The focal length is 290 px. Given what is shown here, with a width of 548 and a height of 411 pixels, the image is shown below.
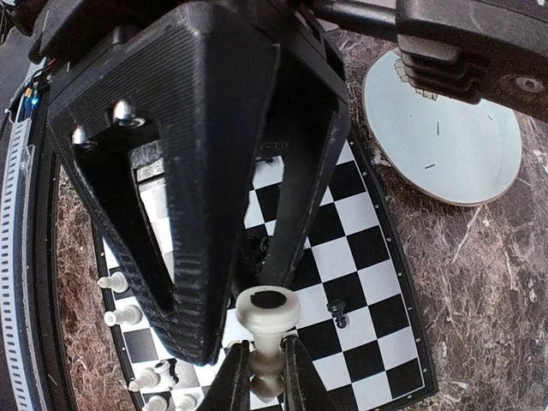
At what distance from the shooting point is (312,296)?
23.4cm

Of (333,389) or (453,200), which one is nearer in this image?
(333,389)

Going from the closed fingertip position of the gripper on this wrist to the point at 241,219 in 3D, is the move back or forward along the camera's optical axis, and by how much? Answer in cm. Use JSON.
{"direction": "back", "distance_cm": 3.7}

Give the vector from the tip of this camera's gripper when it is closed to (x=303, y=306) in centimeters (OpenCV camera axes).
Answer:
(3.1, 3.1, 13.9)

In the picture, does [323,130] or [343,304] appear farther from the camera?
[343,304]

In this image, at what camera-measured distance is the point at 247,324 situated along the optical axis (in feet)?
0.254

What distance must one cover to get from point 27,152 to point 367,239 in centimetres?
44.3

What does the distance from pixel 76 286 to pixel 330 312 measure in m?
0.265

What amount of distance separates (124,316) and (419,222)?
283 millimetres

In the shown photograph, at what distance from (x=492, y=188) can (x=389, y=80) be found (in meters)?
0.160

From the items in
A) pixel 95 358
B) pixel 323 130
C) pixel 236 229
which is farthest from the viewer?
pixel 95 358

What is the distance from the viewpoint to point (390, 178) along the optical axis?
26.9cm

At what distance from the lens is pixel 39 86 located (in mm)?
342

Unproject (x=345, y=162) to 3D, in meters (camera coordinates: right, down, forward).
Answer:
(0.072, -0.040, 0.259)

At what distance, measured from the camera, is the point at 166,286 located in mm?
73

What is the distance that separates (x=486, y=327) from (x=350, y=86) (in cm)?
29.6

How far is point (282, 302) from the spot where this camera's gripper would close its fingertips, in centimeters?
2.7

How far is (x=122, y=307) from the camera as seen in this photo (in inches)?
9.37

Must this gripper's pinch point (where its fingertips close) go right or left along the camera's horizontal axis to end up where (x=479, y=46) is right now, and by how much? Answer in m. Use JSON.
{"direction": "right", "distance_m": 0.039}

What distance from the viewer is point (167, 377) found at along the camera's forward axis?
22.5 centimetres

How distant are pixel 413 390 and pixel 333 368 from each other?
81 millimetres

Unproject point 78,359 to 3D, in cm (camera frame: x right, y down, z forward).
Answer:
(-20.8, 17.0, 25.0)

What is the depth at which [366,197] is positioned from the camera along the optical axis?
250 mm

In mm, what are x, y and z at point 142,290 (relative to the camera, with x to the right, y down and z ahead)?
(-32, 22, 69)

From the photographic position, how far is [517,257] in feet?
0.773

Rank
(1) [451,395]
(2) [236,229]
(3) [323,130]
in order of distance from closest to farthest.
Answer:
(2) [236,229] → (3) [323,130] → (1) [451,395]

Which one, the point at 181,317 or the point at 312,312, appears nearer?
the point at 181,317
